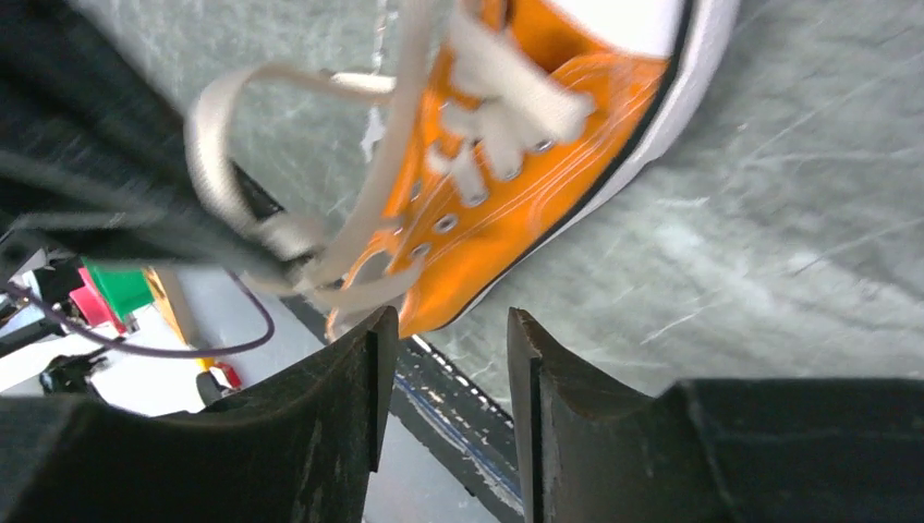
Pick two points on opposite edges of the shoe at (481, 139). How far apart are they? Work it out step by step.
True span ~ 13.9 cm
Endpoints: (254, 235), (729, 35)
Span in pixels = sqrt((729 - 254)**2 + (235 - 35)**2) = 515 px
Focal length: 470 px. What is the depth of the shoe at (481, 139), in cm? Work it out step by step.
Distance from the camera = focal length * true span / span in pixels = 470 * 13.9 / 515 = 12.7 cm
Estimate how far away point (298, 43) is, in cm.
28.9
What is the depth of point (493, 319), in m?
0.28
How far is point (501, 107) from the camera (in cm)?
15.1
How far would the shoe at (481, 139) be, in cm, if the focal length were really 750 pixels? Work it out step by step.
Distance from the camera = focal length * true span / span in pixels = 750 * 13.9 / 515 = 20.2 cm
